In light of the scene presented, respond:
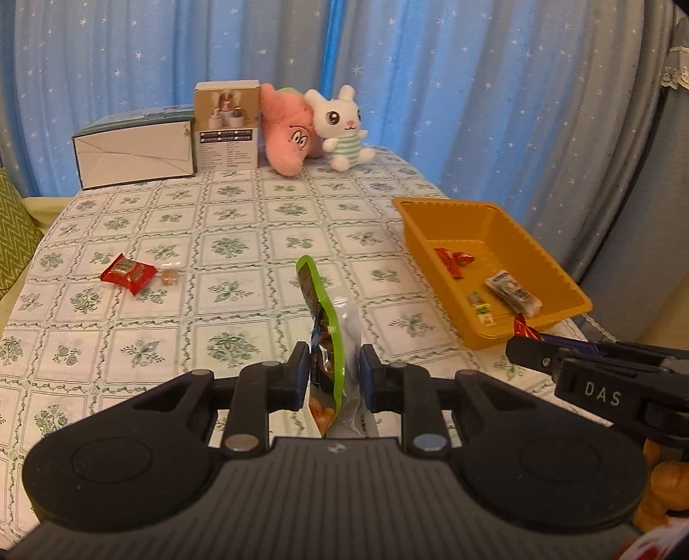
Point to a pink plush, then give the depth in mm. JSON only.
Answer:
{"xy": [289, 129], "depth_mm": 622}

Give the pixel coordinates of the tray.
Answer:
(452,275)

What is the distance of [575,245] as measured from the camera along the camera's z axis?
1055mm

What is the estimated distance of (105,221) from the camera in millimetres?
442

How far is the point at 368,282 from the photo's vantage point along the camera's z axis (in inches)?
16.23

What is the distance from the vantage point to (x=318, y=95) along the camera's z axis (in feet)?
1.976

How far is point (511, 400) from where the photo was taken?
75 mm

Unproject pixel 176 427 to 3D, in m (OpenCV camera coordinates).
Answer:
(-0.036, 0.035, 0.061)

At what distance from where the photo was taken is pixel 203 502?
0.041m

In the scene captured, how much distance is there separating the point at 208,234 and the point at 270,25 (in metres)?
0.625

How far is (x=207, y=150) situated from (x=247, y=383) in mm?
625

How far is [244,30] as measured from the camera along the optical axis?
2.185 ft

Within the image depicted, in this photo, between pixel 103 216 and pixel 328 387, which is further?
pixel 103 216

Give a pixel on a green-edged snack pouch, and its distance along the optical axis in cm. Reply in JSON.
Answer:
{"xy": [330, 327], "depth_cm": 13.3}

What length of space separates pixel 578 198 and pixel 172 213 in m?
1.265

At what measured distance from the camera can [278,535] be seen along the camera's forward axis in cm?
3.7

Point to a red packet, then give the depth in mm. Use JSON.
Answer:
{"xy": [128, 273], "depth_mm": 330}

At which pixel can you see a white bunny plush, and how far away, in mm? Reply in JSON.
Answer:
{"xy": [345, 125], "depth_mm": 619}

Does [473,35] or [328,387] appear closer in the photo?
[328,387]

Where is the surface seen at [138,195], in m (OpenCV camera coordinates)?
(-0.378, -0.147, 0.519)

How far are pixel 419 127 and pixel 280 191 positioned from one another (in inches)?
22.08

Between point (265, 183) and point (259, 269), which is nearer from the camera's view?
point (259, 269)

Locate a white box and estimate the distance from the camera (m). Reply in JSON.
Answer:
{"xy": [134, 148], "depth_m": 0.515}
